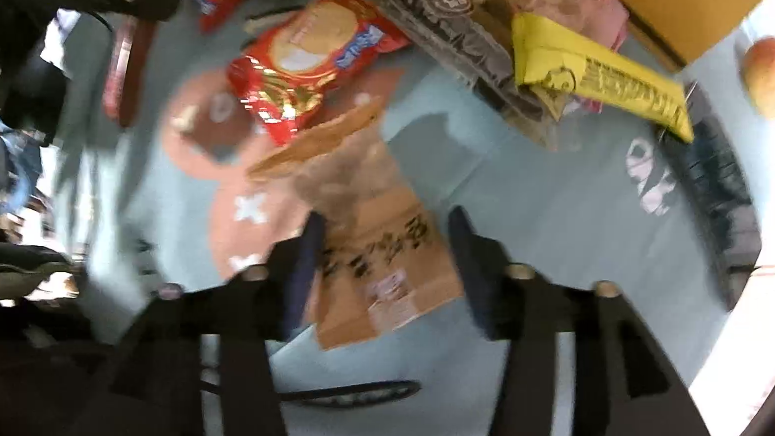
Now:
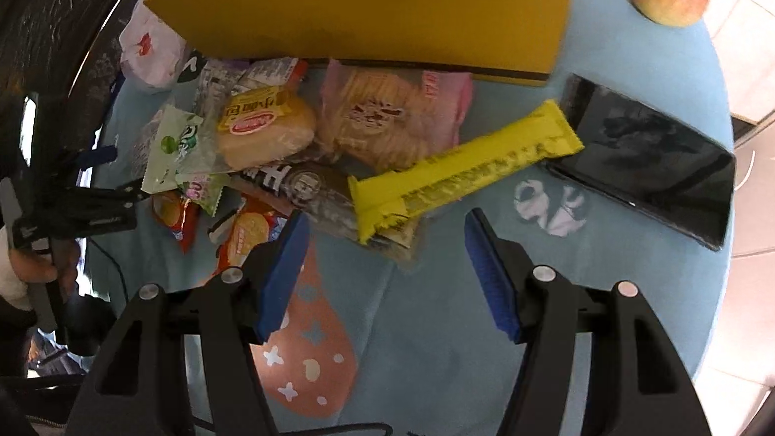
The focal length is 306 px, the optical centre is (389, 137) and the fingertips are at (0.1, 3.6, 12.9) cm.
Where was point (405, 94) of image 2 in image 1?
out of view
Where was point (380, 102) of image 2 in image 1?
out of view
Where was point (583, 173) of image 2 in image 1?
[683, 166]
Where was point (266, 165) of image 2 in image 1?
out of view
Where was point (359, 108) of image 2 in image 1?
out of view
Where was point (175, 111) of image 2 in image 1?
out of view
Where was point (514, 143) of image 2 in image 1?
[666, 89]
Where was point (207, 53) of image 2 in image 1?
out of view
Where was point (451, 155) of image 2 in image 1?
[625, 57]
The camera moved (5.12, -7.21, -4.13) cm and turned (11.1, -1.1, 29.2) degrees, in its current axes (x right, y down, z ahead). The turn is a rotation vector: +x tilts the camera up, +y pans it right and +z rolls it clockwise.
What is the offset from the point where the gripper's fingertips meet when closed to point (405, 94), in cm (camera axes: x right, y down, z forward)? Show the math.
Match in image 1: out of view, so can't triangulate
Estimated depth ≈ 18.9 cm
Right of the camera = (x - centre x) * depth / focal length = (405 - 389) * 18.9 / 306 = 1.0 cm
Down from the camera = (y - centre y) * depth / focal length = (94 - 137) * 18.9 / 306 = -2.7 cm
From the fingertips = (right, down, depth) - fingertips = (1.0, -2.7, 18.9) - (0.1, 3.6, 12.9) = (0.9, -6.3, 6.0) cm
Would the fingertips close on that exact spot? no
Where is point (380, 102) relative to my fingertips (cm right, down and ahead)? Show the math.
Match in image 1: out of view, so can't triangulate
Estimated depth ≈ 19.1 cm
Right of the camera = (x - centre x) * depth / focal length = (380 - 389) * 19.1 / 306 = -0.6 cm
Down from the camera = (y - centre y) * depth / focal length = (102 - 137) * 19.1 / 306 = -2.2 cm
From the fingertips = (right, down, depth) - fingertips = (-0.6, -2.2, 19.1) - (0.1, 3.6, 12.9) = (-0.7, -5.8, 6.2) cm
Would the fingertips close on that exact spot? no
